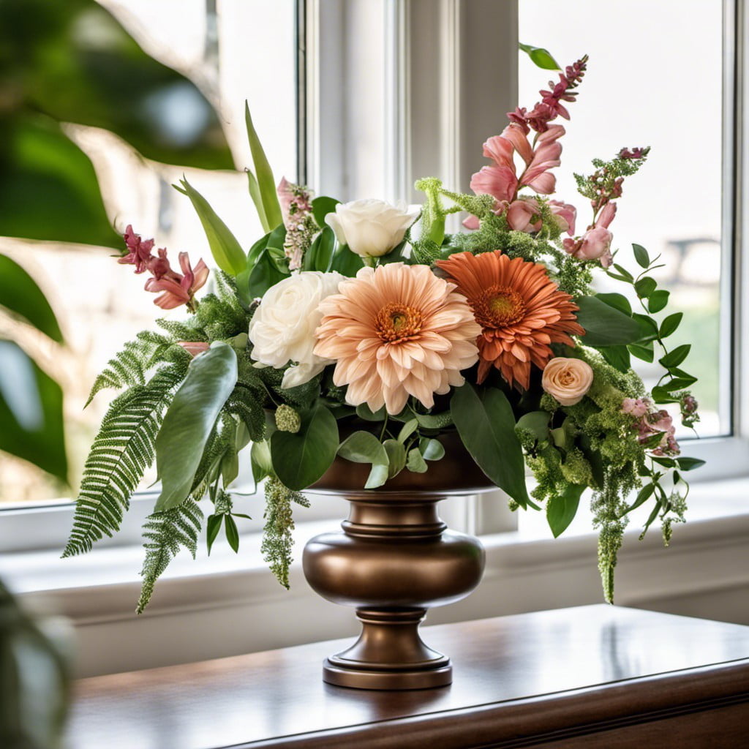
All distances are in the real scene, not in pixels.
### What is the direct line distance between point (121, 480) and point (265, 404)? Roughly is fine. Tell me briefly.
Roughly 120 mm in a straight line.

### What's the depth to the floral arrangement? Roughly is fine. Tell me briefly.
Looks like 1091 mm.

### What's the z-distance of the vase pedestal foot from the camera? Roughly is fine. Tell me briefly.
Approximately 1213 mm.

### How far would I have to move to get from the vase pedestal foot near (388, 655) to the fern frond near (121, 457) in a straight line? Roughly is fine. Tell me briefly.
Somewhere around 264 mm.

